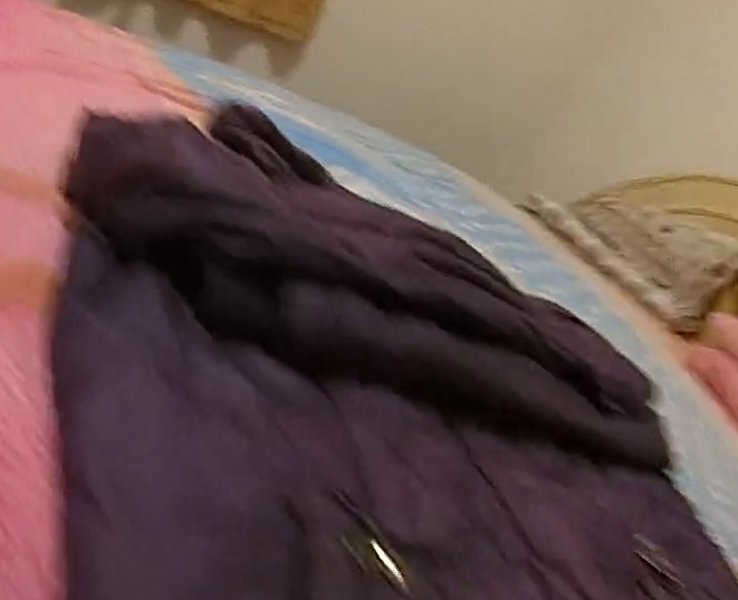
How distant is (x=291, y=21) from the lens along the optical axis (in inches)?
84.72

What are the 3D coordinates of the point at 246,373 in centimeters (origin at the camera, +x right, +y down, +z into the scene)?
(-5.4, 3.2, 29.8)

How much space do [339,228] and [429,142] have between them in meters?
2.306

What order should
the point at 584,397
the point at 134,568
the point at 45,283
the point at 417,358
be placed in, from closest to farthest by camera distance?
the point at 134,568
the point at 45,283
the point at 417,358
the point at 584,397

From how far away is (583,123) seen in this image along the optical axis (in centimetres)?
248.1

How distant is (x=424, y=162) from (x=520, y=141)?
4.345 feet

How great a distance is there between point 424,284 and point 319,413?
8.8cm

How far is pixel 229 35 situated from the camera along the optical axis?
2.154 meters

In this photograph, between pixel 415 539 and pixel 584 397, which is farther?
pixel 584 397

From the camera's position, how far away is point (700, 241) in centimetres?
171.3

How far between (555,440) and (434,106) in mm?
2254

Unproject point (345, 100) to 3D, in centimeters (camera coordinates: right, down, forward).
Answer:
(-4.9, -71.2, 239.2)

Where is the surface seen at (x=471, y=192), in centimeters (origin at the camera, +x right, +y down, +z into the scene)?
(22.7, -23.5, 147.3)

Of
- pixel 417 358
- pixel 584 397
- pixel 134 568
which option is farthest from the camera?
pixel 584 397

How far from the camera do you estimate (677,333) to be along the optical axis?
1.489 metres

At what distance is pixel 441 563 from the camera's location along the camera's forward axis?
0.262 meters

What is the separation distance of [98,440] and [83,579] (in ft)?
0.189

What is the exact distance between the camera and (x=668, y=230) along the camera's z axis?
70.42 inches

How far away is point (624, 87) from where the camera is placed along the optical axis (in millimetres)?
2334

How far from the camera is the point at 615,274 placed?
159.4 centimetres

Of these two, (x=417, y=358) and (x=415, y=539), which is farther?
(x=417, y=358)

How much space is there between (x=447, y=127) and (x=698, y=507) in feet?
7.179

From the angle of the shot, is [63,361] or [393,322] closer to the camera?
[63,361]
